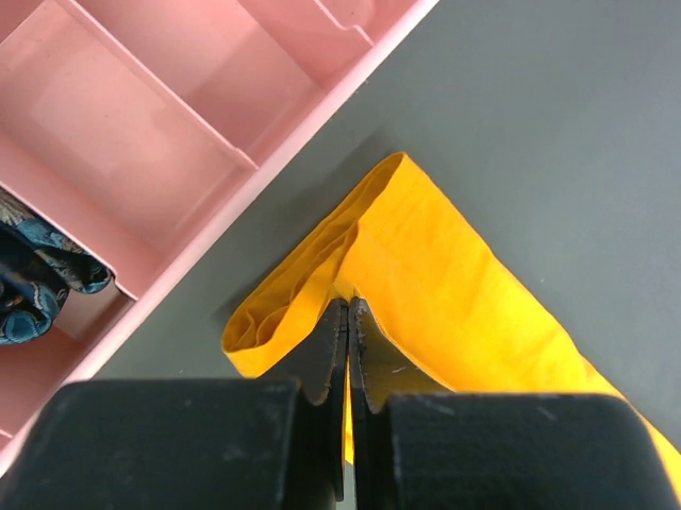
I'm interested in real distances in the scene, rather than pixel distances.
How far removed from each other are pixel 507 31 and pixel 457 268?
0.14m

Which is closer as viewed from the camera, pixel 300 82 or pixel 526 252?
pixel 300 82

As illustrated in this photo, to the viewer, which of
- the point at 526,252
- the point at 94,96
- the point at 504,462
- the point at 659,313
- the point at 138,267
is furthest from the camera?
the point at 659,313

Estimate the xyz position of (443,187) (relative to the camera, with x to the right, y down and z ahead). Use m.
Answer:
(0.057, -0.040, 0.244)

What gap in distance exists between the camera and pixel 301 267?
8.65 inches

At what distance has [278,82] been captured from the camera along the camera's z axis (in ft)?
0.69

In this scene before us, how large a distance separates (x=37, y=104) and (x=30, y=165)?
0.103 feet

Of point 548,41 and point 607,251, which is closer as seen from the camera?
point 548,41

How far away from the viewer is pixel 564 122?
0.26 metres

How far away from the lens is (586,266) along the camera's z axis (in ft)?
0.92

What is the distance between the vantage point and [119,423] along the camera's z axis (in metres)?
0.03

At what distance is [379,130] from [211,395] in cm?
21.3

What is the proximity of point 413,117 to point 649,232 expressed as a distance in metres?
0.20

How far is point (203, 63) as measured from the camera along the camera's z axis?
199 millimetres

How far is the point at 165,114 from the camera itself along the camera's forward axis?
0.20m

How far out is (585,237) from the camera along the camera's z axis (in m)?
0.28

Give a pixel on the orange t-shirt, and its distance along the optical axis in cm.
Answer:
(447, 267), 23.0 cm

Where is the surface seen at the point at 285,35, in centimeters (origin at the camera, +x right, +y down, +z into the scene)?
(-2.8, -10.2, 19.2)
